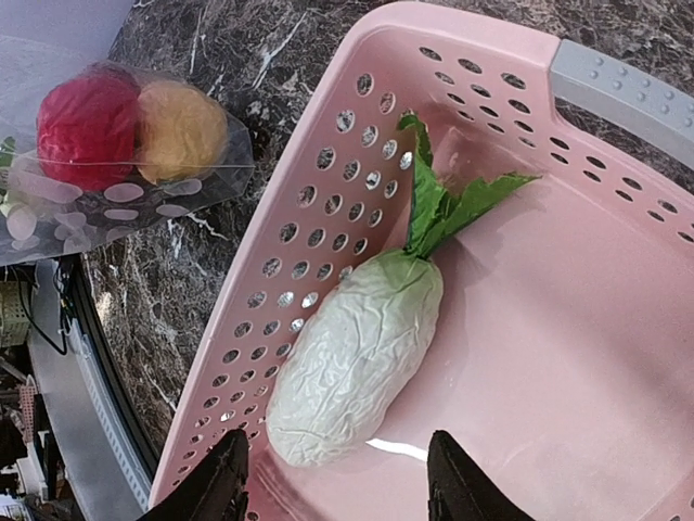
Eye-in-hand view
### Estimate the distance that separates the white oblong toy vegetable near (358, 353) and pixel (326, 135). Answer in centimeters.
8.1 cm

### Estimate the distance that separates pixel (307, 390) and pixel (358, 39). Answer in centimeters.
13.5 cm

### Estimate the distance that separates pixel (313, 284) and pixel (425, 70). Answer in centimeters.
9.9 cm

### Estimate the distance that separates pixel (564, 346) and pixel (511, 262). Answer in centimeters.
4.4 cm

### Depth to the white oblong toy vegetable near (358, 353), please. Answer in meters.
0.140 m

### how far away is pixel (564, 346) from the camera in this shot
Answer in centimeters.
13.4 cm

